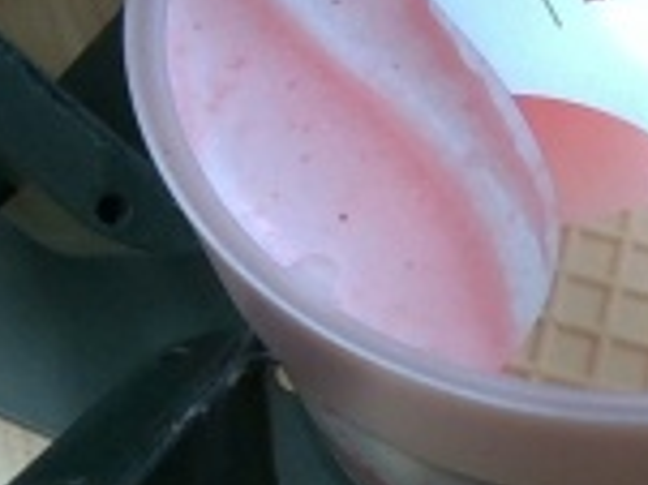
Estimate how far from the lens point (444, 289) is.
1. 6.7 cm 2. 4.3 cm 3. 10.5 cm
1
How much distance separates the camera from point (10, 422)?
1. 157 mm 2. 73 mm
1
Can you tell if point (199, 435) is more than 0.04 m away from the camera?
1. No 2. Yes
2
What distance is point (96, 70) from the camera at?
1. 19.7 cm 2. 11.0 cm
1
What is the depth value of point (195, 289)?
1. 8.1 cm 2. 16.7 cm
2
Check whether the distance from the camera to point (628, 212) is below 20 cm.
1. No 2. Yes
2
